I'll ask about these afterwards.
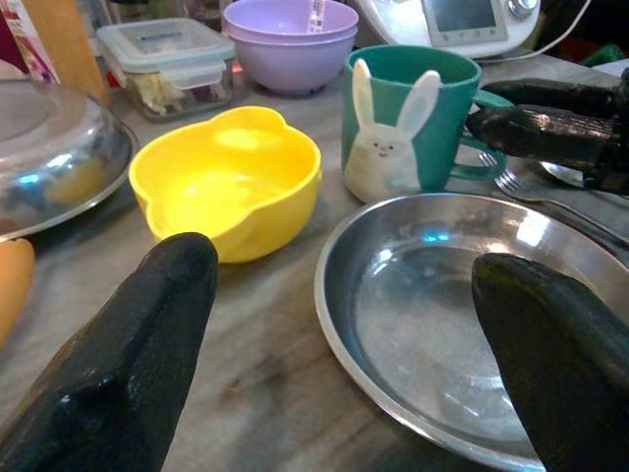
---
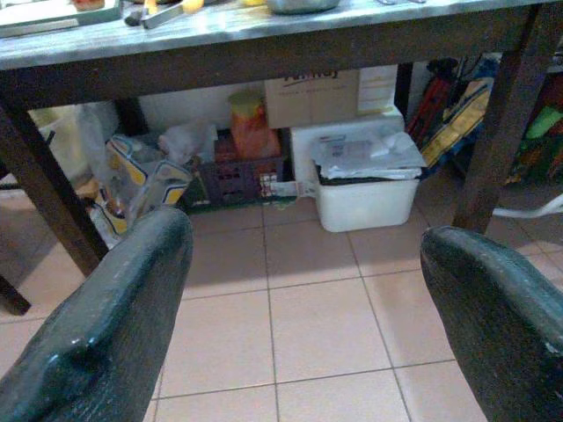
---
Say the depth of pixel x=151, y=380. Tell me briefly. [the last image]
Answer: Close to 7.5 cm.
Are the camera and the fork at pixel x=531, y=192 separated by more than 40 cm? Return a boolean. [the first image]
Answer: false
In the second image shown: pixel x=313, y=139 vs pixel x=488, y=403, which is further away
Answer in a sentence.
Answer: The farther one is pixel x=313, y=139.
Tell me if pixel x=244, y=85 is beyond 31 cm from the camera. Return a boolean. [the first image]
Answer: true
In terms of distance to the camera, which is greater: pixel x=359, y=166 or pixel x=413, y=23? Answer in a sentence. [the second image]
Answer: Pixel x=359, y=166 is further.
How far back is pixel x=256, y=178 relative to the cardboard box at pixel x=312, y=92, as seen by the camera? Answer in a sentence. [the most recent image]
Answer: It's 16.8 cm farther away.
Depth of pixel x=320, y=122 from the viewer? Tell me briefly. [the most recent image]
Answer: Depth: 118.6 cm.
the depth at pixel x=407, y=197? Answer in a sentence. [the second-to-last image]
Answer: That's 23.5 cm.
